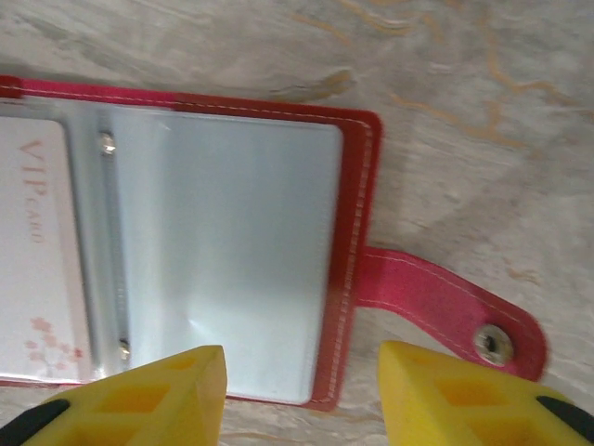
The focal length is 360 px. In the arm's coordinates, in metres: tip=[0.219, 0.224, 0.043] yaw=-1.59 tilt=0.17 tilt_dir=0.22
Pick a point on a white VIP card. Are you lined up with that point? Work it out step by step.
White VIP card: pixel (44, 334)
Spot straight below the gripper: (304, 309)
Error right in the image ≈ -0.087 m
Error up in the image ≈ -0.007 m
Image right, in the arm's axes = (cos(yaw), sin(yaw)) = (cos(-1.59), sin(-1.59)) = (-0.019, -1.000)
Image up, in the arm's axes = (-sin(yaw), cos(yaw)) = (1.000, -0.019)
Move = error right · image right + error up · image up = -0.087 · (-0.019, -1.000) + (-0.007) · (1.000, -0.019) = (-0.005, 0.087) m
New position = tip + move = (0.219, 0.224) + (-0.005, 0.087) = (0.214, 0.311) m
Distance to move = √((-0.005)² + 0.087²) = 0.087 m
Lined up (within 0.02 m)? 0.087 ≥ 0.02, so no
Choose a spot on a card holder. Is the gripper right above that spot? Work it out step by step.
Card holder: pixel (219, 209)
Spot straight below the gripper: (304, 309)
Error right in the image ≈ -0.025 m
Error up in the image ≈ 0.035 m
Image right, in the arm's axes = (cos(yaw), sin(yaw)) = (cos(-1.59), sin(-1.59)) = (-0.019, -1.000)
Image up, in the arm's axes = (-sin(yaw), cos(yaw)) = (1.000, -0.019)
Move = error right · image right + error up · image up = -0.025 · (-0.019, -1.000) + 0.035 · (1.000, -0.019) = (0.035, 0.024) m
New position = tip + move = (0.219, 0.224) + (0.035, 0.024) = (0.254, 0.248) m
Distance to move = √(0.035² + 0.024²) = 0.042 m
Lined up (within 0.02 m)? 0.042 ≥ 0.02, so no
